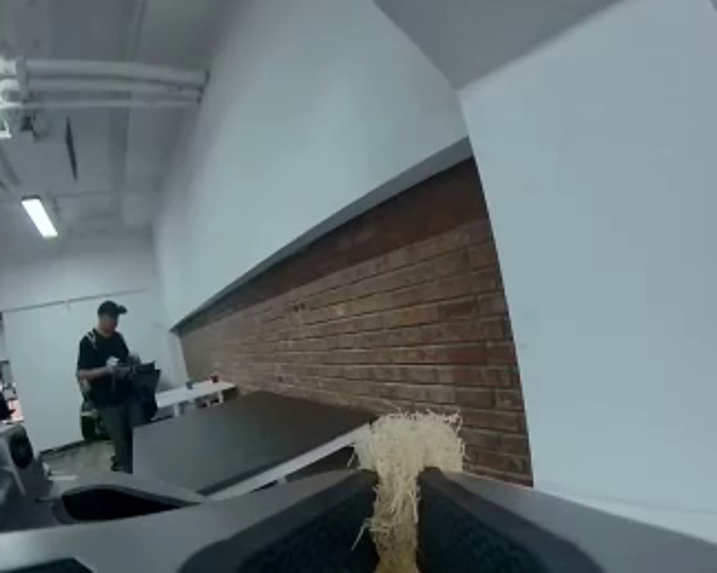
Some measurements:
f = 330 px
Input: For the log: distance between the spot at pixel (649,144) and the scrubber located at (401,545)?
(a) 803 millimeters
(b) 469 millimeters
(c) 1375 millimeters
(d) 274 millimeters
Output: b
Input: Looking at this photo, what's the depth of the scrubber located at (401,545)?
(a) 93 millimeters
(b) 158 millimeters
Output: a
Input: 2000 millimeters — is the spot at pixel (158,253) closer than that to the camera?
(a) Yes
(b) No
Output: b
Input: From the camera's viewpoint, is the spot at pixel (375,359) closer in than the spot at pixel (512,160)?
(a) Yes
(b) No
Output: b
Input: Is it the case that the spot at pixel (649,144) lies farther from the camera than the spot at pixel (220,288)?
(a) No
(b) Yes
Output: a
